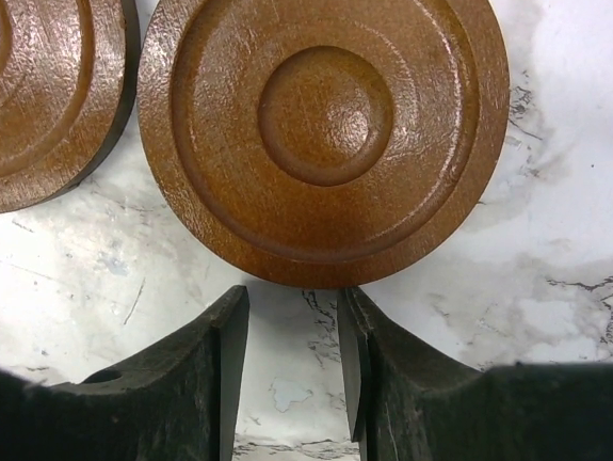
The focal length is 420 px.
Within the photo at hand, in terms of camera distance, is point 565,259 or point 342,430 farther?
point 342,430

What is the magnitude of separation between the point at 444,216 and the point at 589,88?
63mm

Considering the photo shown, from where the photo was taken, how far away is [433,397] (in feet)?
0.138

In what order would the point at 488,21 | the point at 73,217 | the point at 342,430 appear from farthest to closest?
the point at 342,430 → the point at 73,217 → the point at 488,21

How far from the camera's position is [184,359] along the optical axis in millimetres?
82

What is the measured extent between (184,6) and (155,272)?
8.6 centimetres

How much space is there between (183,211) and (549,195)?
124 mm

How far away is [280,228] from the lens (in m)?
0.136

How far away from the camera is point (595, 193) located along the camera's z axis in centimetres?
14.4

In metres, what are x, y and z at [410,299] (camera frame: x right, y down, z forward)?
(0.039, 0.025, 0.154)

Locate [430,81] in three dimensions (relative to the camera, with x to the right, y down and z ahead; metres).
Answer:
(0.036, -0.043, 0.123)

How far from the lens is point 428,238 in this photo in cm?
13.5

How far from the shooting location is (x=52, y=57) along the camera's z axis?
12.1cm

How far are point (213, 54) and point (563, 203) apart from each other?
12.6cm

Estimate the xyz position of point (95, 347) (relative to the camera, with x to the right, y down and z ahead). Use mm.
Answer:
(-80, 44, 158)

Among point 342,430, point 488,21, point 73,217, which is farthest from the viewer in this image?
point 342,430

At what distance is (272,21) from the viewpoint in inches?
4.69

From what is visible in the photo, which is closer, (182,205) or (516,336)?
(182,205)

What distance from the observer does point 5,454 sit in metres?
0.034

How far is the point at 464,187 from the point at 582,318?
0.260 feet

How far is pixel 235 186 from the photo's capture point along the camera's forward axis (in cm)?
13.2

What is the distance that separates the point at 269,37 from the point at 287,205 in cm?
4.9

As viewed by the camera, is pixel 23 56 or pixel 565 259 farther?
pixel 565 259
